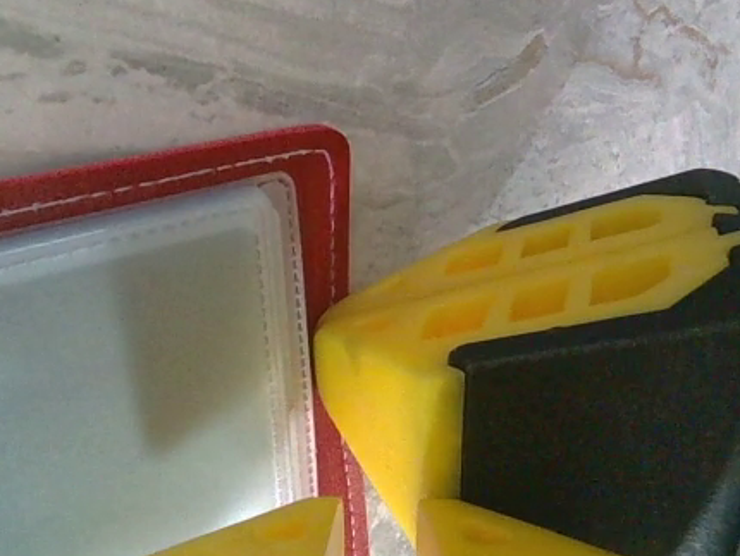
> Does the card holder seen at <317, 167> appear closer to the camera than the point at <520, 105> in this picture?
yes
